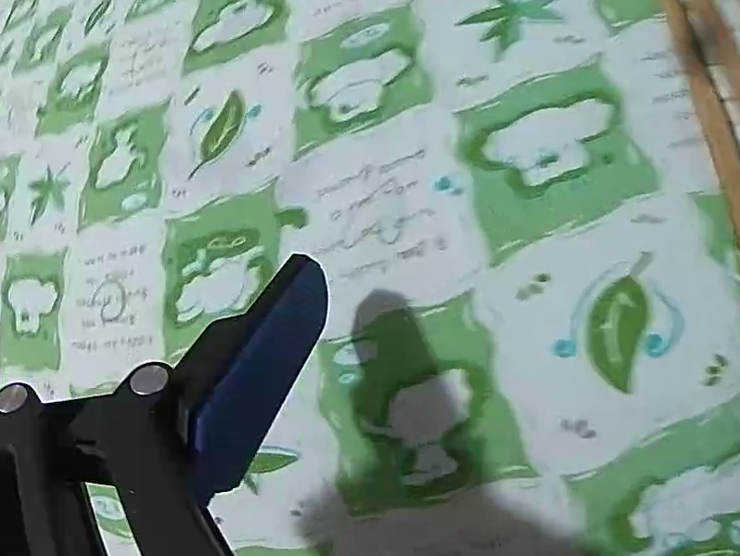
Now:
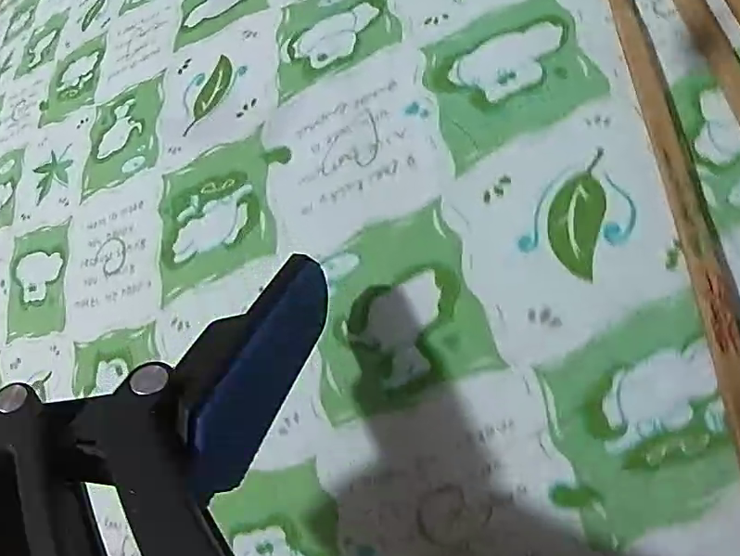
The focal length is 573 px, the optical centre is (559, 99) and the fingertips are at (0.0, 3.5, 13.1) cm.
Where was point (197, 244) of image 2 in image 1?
[202, 305]
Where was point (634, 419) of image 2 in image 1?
[661, 532]
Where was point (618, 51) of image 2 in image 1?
[669, 139]
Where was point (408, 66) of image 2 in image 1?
[439, 132]
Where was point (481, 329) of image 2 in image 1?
[511, 434]
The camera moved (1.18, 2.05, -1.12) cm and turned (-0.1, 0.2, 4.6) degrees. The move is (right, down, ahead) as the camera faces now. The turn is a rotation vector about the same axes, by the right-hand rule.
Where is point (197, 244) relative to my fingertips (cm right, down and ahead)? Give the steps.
Same point in image 1: (202, 305)
Lens distortion: too large to triangulate
Depth ≈ 13.4 cm
Right of the camera ≈ -10.2 cm
Down from the camera ≈ 4.1 cm
From the fingertips = (right, down, depth) − fingertips = (-10.2, 4.1, 13.4) − (0.0, 3.5, 13.1) = (-10.2, 0.6, 0.3) cm
Would the fingertips close on that exact spot? no
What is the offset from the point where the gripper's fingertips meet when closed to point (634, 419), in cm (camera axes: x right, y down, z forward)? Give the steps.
Same point in image 1: (661, 532)
Lens distortion: too large to triangulate
Depth ≈ 10.0 cm
Right of the camera ≈ 1.5 cm
Down from the camera ≈ 6.3 cm
From the fingertips = (right, down, depth) − fingertips = (1.5, 6.3, 10.0) − (0.0, 3.5, 13.1) = (1.5, 2.8, -3.1) cm
Would the fingertips close on that exact spot? no
